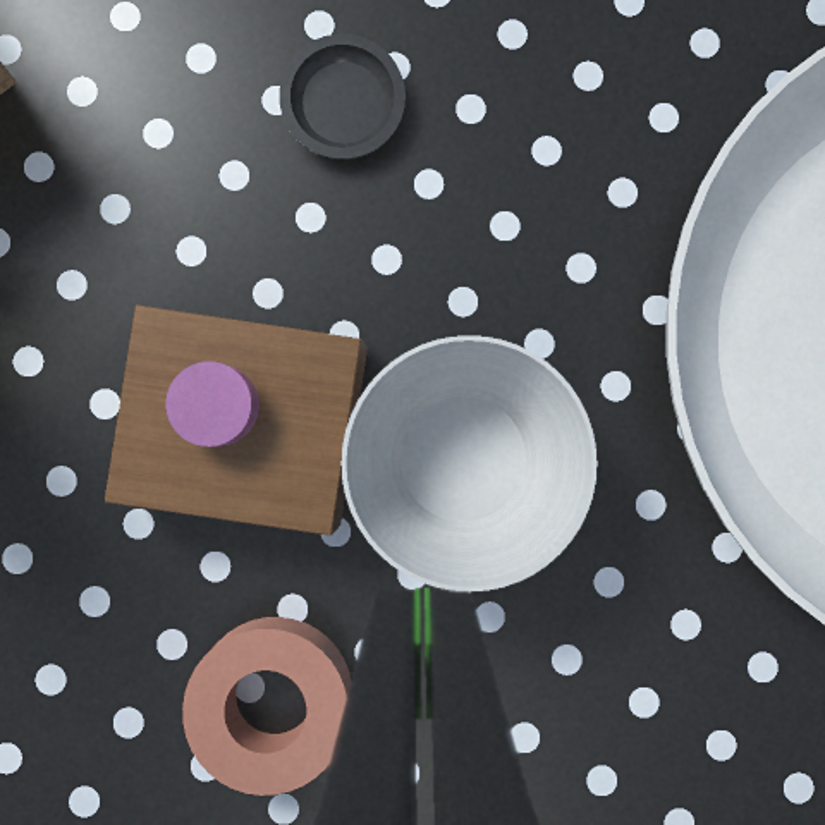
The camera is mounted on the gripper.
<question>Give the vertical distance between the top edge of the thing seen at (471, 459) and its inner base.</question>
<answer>about 4.2 centimetres</answer>
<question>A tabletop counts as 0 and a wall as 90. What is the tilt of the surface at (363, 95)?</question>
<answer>about 0°</answer>
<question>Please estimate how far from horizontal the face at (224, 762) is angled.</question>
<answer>about 0°</answer>
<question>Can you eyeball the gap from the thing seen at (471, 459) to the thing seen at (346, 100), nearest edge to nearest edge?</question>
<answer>about 9.4 centimetres</answer>
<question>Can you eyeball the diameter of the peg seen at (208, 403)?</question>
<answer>about 3.0 centimetres</answer>
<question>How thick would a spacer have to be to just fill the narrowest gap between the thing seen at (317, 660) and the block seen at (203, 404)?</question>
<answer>about 4.1 centimetres</answer>
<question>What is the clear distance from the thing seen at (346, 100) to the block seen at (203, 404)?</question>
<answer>about 7.4 centimetres</answer>
